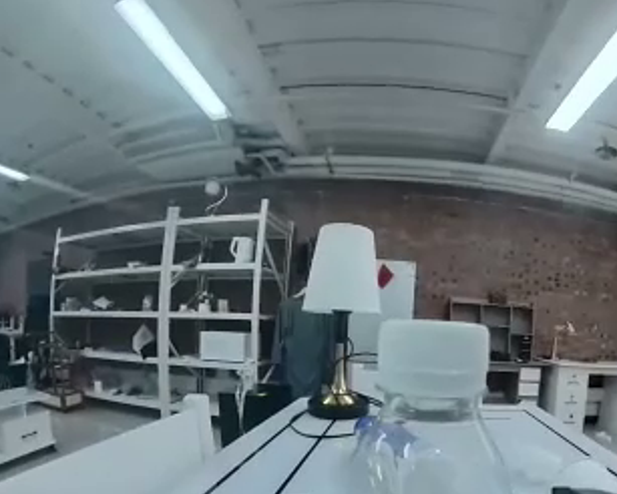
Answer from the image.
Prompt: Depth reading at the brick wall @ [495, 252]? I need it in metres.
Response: 2.76 m

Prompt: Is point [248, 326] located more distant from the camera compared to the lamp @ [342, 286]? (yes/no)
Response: yes

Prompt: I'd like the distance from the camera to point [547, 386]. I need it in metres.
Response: 1.94 m

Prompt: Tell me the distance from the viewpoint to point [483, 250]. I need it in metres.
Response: 2.81 m

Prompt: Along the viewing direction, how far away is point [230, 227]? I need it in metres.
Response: 3.18 m

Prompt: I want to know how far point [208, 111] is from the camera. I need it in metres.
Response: 2.52 m

